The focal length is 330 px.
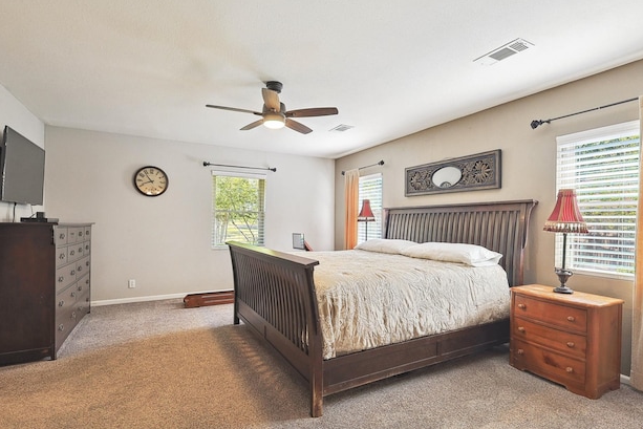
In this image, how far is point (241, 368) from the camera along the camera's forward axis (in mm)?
2794

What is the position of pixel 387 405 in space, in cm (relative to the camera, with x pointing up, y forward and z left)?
(-128, 225, -44)

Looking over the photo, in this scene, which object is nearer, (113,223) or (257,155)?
(113,223)

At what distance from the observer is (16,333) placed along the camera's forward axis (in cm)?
287

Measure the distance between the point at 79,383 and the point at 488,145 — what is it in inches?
173

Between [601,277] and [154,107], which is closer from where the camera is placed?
[601,277]

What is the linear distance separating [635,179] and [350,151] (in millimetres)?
4083

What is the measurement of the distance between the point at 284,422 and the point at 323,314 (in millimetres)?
678

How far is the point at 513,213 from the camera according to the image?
132 inches

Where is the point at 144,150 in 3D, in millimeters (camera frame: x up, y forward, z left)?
(974, 5088, 2687)

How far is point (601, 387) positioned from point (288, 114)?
3.24 metres

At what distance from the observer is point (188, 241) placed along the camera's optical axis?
5.39 metres

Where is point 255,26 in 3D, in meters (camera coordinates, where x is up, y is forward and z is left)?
(1.24, 2.19, 0.43)

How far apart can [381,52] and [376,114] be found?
1.49 metres

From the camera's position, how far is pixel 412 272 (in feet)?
8.86

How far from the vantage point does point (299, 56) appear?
2.58 meters

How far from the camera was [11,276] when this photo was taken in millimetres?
2854

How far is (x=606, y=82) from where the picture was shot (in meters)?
2.75

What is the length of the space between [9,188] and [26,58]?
126 cm

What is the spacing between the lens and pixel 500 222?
3.45 meters

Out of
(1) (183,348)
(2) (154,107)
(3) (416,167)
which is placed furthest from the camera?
(3) (416,167)

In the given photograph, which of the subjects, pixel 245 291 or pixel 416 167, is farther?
pixel 416 167

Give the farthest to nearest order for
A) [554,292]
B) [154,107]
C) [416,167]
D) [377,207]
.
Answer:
[377,207], [416,167], [154,107], [554,292]
